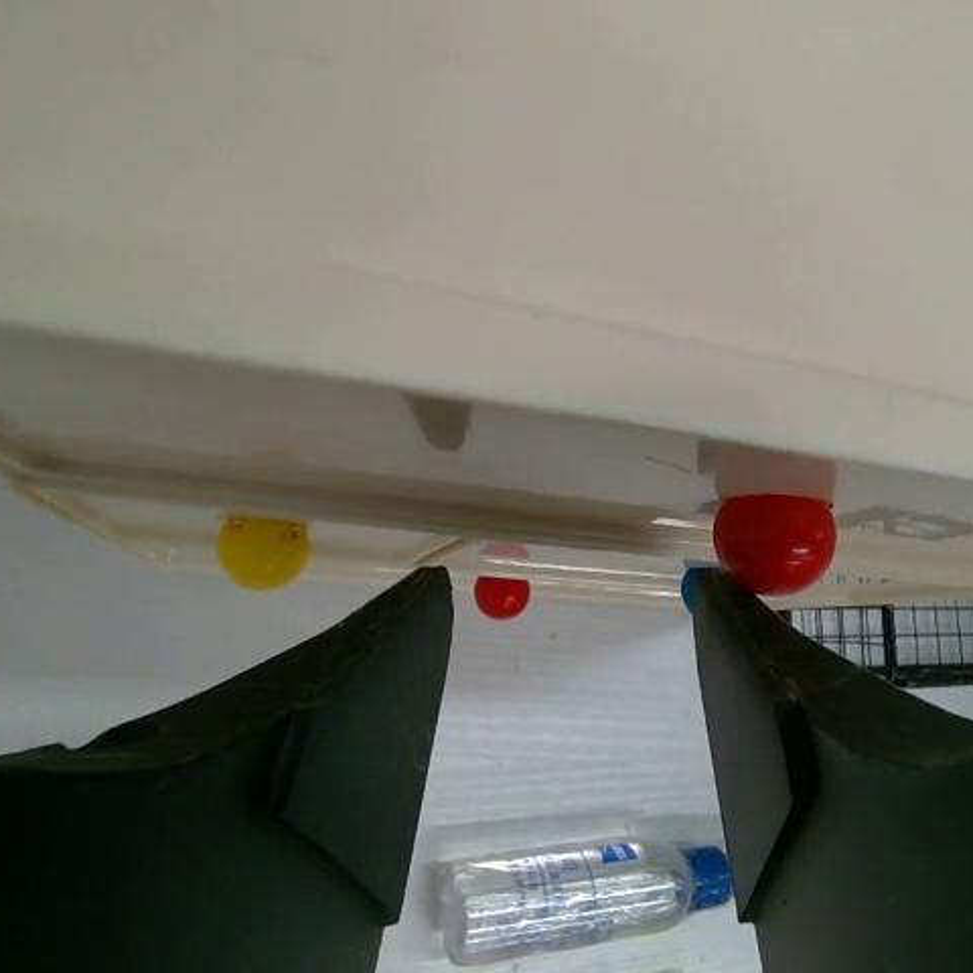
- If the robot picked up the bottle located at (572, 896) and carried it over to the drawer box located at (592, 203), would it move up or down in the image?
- Up
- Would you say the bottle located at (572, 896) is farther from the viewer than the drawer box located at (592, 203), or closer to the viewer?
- Farther
